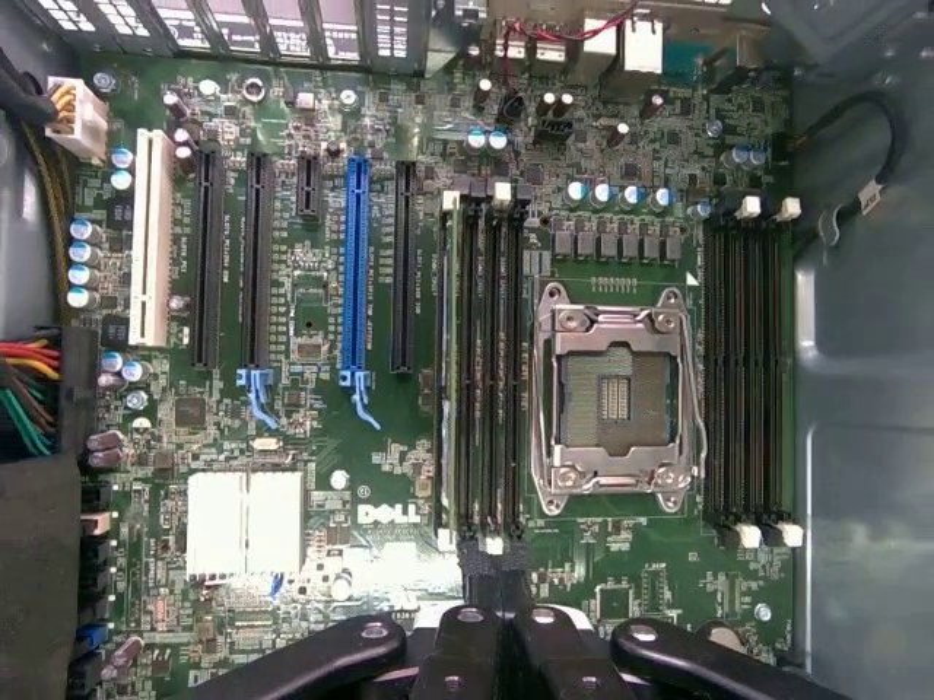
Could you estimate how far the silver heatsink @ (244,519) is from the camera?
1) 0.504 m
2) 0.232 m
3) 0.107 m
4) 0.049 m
2) 0.232 m

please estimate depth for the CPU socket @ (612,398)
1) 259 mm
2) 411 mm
1) 259 mm

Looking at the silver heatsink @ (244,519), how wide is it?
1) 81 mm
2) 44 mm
2) 44 mm

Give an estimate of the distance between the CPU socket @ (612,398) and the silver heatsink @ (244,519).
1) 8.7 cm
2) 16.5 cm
2) 16.5 cm

